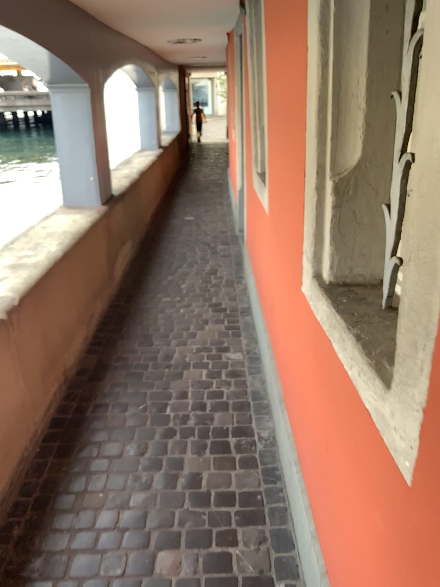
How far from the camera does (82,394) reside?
258 centimetres

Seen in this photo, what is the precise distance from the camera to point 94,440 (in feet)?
7.36

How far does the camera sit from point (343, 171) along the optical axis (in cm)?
125

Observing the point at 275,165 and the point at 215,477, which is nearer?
the point at 275,165

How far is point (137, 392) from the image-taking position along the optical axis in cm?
259

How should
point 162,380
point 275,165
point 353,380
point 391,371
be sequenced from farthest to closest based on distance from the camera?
point 162,380 > point 275,165 > point 353,380 > point 391,371

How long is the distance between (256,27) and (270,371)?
182 centimetres

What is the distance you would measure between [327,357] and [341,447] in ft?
0.71

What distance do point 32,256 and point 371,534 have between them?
224 centimetres

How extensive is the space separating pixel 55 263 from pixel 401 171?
1.99 meters

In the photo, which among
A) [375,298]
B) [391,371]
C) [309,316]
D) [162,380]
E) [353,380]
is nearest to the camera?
[391,371]

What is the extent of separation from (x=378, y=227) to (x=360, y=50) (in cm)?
43

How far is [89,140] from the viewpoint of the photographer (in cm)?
365

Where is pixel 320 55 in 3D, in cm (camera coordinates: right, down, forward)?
(25, -57, 121)

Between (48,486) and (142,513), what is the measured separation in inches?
17.2

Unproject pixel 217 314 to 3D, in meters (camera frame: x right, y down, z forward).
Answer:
(-0.01, 0.19, 3.43)

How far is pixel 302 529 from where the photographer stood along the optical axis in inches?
61.9

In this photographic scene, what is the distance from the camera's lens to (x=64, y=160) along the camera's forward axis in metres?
3.75

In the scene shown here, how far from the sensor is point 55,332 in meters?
2.57

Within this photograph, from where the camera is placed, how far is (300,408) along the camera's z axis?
168 cm

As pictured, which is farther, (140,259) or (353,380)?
(140,259)

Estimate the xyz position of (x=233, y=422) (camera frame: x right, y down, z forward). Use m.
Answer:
(0.07, 0.64, 2.34)

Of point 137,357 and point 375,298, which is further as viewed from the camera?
point 137,357
